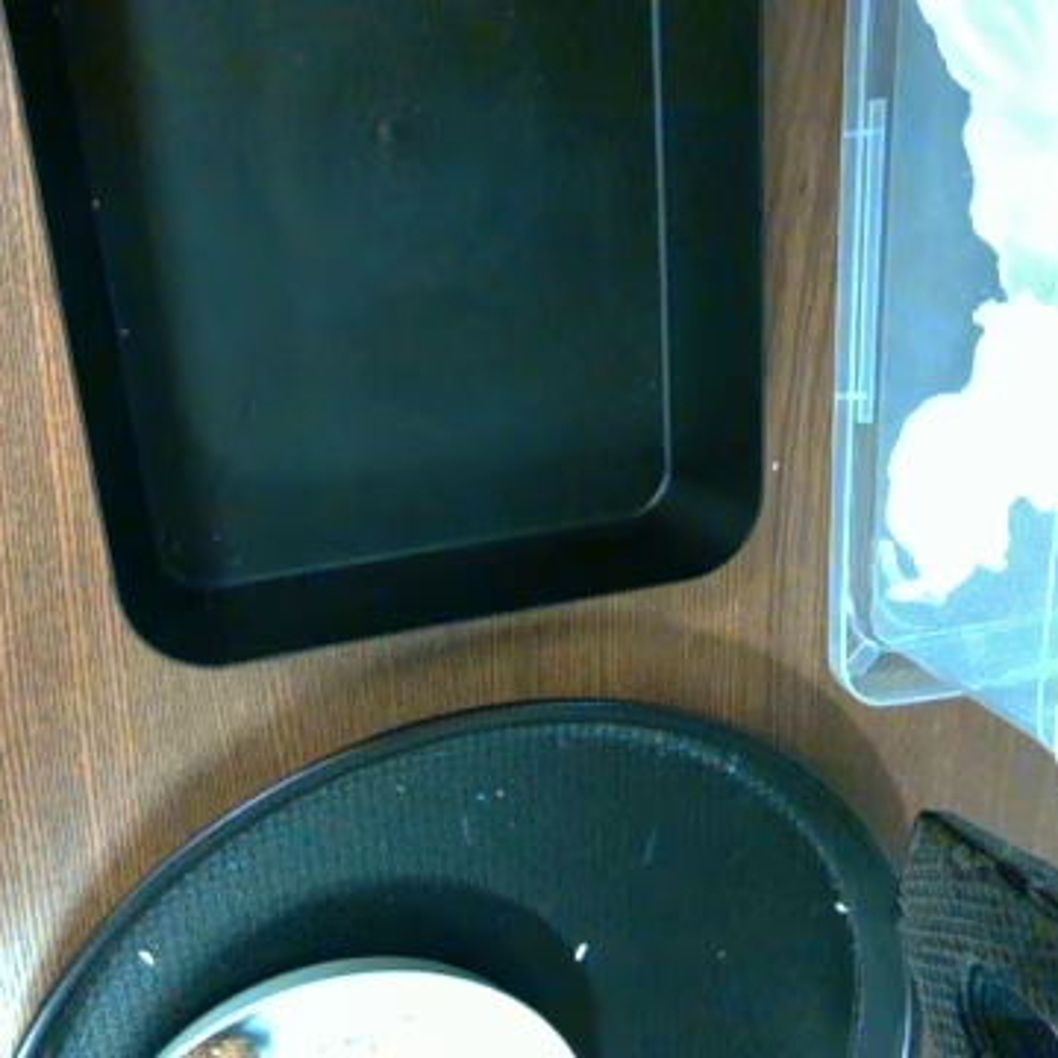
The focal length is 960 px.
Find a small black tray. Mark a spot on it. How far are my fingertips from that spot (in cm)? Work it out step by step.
Where the fingertips would meet: at (438, 870), depth ≈ 9.5 cm
Small black tray: at (407, 204), depth ≈ 27.9 cm
Ahead = object depth − fingertip depth = 27.9 − 9.5 = 18.4 cm
Right of the fingertips ≈ -1.1 cm
Down from the fingertips ≈ -13.0 cm
Distance = √(ahead² + right² + down²) = √(18.4² + (-1.1)² + (-13.0)²) = 22.6 cm
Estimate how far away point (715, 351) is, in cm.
30.3
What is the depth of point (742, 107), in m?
0.28
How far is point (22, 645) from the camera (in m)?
0.28
